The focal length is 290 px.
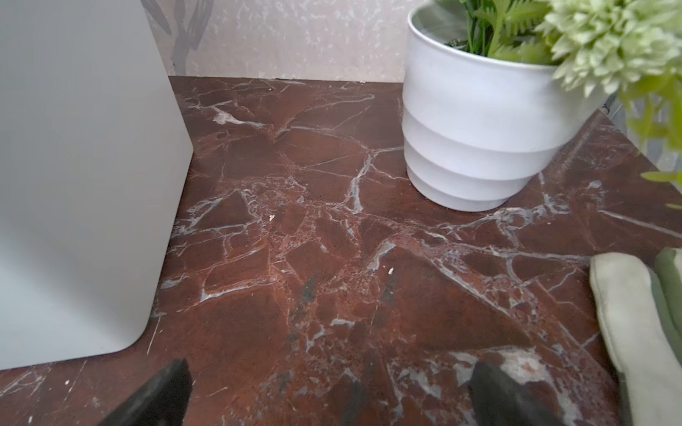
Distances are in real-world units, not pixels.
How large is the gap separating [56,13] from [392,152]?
0.25 m

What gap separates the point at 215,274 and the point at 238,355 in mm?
58

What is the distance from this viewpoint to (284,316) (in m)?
0.18

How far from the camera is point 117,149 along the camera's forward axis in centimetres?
15.4

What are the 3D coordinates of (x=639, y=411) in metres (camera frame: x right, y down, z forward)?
(0.142, 0.089, 0.145)

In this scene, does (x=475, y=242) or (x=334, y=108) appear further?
(x=334, y=108)

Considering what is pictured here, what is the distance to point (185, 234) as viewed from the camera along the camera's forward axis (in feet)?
0.72

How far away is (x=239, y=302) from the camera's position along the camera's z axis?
0.605ft

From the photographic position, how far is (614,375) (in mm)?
164

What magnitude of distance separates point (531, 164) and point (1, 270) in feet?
0.90

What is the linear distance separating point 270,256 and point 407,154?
0.13 m

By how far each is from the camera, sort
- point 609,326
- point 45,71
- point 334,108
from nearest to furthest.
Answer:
point 45,71 → point 609,326 → point 334,108

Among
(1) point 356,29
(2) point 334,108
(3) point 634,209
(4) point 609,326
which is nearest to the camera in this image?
(4) point 609,326

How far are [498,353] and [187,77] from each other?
460mm

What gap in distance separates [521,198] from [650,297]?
9.6 centimetres

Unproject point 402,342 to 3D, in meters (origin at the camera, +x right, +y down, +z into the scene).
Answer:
(0.036, 0.072, 0.171)

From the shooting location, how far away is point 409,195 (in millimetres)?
250

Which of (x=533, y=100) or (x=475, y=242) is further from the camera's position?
(x=475, y=242)

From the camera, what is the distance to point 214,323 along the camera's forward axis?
6.91 inches

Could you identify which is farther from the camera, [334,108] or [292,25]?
[292,25]

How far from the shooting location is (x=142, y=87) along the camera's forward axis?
0.18 metres

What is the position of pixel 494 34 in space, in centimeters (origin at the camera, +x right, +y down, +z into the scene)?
(8.2, -9.0, 15.8)

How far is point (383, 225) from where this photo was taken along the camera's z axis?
228 mm
